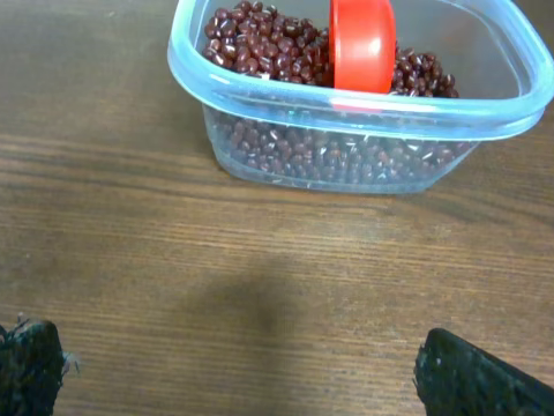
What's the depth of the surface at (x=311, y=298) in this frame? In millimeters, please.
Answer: Estimated at 170 millimeters.
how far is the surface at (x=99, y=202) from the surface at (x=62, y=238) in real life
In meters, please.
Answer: I get 0.025 meters.
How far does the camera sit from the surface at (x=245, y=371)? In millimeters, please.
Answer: Looks like 149 millimeters.
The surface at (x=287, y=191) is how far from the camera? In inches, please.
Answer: Its depth is about 8.0 inches.
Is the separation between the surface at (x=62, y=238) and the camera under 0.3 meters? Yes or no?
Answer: yes
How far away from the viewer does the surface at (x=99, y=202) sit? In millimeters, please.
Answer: Somewhere near 184 millimeters.
